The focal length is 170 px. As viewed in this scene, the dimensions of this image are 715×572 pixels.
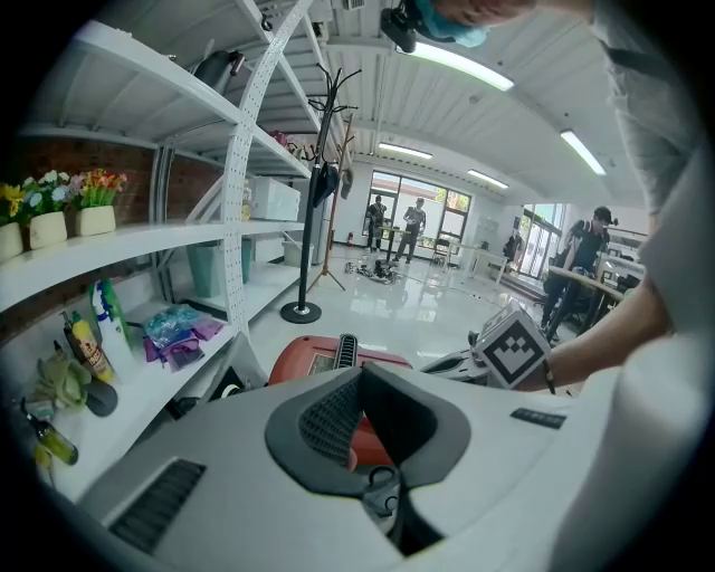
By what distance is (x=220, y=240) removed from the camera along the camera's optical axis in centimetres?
50.4

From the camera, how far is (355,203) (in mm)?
4645

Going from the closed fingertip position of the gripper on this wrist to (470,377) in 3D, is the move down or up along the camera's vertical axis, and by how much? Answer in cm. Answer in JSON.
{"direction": "down", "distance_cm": 5.5}

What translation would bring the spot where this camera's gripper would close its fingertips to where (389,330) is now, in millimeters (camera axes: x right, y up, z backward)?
(201, -284, -1073)

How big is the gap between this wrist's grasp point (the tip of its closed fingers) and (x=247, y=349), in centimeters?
33.3

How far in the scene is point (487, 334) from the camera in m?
0.158

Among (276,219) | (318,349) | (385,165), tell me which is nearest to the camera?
(318,349)

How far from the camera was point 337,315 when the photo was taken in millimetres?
1253

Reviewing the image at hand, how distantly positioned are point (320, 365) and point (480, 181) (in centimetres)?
638.7

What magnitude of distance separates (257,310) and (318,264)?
173.4cm

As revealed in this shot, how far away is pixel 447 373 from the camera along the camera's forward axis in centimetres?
19.4

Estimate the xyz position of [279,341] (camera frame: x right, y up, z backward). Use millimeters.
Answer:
(-450, -322, -858)

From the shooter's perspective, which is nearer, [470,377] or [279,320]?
[470,377]

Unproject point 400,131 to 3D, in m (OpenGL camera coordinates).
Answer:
(0.799, 3.053, -2.625)

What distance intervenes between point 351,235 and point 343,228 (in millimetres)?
313

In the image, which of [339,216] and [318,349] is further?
[339,216]

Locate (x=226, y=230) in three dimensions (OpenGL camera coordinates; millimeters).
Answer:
(-495, 196, -508)

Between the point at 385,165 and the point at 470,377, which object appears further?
the point at 385,165

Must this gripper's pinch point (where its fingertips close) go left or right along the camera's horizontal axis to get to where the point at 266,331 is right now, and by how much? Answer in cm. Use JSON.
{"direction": "left", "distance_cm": 57.1}

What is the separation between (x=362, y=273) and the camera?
2.420 metres

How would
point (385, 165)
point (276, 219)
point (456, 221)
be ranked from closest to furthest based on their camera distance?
point (276, 219), point (385, 165), point (456, 221)

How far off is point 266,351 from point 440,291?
2.322 metres

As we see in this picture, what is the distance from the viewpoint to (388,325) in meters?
1.242

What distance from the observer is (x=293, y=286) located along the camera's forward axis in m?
1.592

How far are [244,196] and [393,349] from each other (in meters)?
1.175

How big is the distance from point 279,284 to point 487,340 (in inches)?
48.41

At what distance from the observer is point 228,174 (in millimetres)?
435
